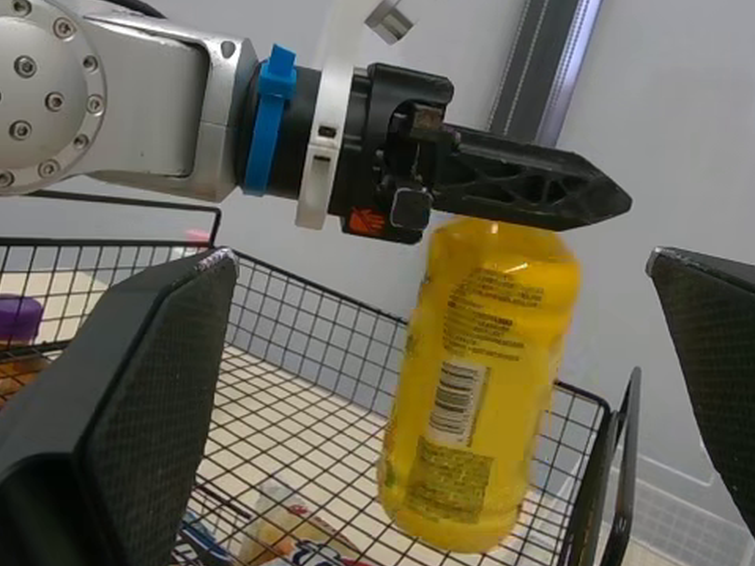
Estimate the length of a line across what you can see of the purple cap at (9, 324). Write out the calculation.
True size ≈ 2.7 cm
Edge pixels: (7, 341), (13, 295)
Size in pixels = √((13 - 7)² + (341 - 295)²) = 46 px
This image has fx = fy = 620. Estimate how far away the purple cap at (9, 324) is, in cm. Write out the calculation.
Distance = focal length · true size / size in pixels = 620 · 2.7 / 46 = 36.4 cm
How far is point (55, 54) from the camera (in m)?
0.170
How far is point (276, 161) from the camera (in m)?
0.207
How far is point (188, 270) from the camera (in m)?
0.084
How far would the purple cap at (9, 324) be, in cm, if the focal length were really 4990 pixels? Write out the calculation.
Distance = focal length · true size / size in pixels = 4990 · 2.7 / 46 = 292.9 cm
